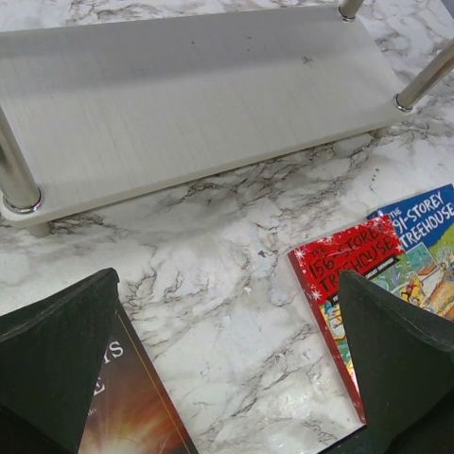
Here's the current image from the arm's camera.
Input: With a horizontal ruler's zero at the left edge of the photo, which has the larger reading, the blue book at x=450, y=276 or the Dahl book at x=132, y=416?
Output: the blue book
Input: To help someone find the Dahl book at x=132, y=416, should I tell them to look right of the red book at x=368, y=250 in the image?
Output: no
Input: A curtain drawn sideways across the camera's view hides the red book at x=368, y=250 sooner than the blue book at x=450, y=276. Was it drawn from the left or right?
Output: left
